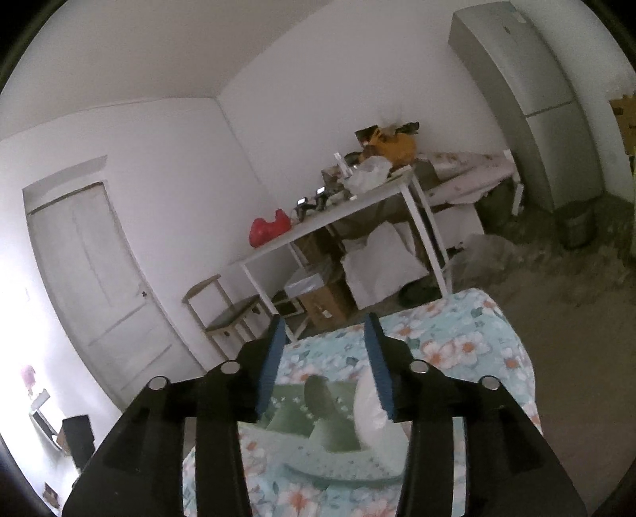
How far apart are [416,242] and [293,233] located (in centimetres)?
85.9

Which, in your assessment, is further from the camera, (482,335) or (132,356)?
(132,356)

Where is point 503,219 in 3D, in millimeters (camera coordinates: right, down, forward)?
(1448, -329, 1553)

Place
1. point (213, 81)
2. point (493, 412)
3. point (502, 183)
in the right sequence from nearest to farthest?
point (493, 412)
point (502, 183)
point (213, 81)

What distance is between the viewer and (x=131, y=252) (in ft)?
4.735

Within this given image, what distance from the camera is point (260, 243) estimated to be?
4.955ft

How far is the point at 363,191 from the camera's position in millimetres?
1067

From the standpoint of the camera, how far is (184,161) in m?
1.962

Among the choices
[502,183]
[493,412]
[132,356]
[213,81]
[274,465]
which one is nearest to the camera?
[493,412]

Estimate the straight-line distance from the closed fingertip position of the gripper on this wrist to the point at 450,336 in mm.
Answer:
300

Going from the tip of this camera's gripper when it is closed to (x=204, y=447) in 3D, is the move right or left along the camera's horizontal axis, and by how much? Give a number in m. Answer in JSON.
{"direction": "left", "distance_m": 0.033}

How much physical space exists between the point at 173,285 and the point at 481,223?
7.931 ft

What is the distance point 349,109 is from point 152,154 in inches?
75.61

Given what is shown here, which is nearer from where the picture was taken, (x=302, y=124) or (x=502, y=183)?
(x=502, y=183)

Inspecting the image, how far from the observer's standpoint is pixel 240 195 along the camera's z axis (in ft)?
7.840

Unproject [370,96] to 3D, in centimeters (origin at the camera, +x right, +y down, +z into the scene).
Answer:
(41.8, -149.0, 181.1)

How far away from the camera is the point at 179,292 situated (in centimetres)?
164.7

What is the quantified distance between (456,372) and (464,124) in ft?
7.083

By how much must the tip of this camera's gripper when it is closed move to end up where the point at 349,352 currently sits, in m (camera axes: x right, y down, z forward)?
(0.045, 0.139, 0.304)

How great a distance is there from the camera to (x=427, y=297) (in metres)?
1.388

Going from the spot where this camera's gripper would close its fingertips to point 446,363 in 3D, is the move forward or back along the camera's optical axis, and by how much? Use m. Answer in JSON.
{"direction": "forward", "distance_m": 0.164}

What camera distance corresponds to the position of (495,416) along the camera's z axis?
49 mm

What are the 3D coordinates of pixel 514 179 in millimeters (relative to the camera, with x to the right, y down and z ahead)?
(1544, -652, 1446)

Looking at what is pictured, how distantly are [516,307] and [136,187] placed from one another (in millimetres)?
2727

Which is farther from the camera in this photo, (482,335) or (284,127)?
(284,127)

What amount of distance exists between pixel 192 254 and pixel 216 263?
0.238m

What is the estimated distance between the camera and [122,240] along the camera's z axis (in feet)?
4.730
